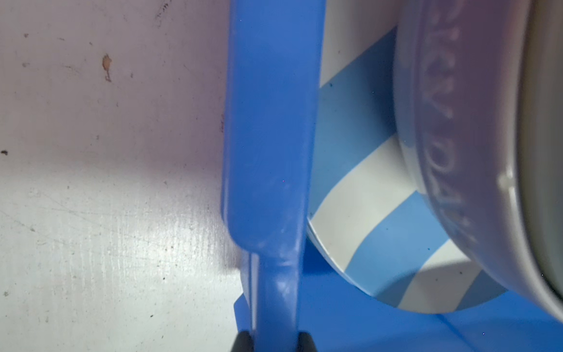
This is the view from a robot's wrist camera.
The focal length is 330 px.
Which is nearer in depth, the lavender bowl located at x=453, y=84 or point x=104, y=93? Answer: That's the lavender bowl located at x=453, y=84.
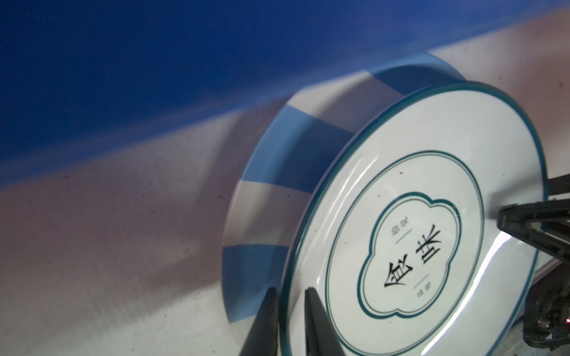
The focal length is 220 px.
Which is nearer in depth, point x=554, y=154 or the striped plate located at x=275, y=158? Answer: That's the striped plate located at x=275, y=158.
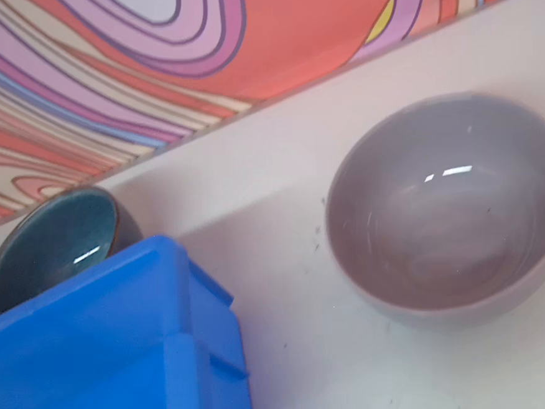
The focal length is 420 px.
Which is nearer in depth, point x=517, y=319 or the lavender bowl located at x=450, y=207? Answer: That's point x=517, y=319.
